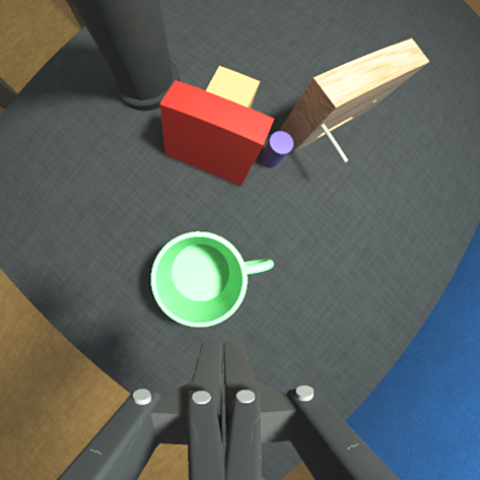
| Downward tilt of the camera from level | 83° |
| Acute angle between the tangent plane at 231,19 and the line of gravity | 90° |
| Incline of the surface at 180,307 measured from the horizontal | 85° |
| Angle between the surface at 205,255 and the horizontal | 0° |
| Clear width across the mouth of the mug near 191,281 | 0.089 m |
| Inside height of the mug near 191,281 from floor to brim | 0.082 m |
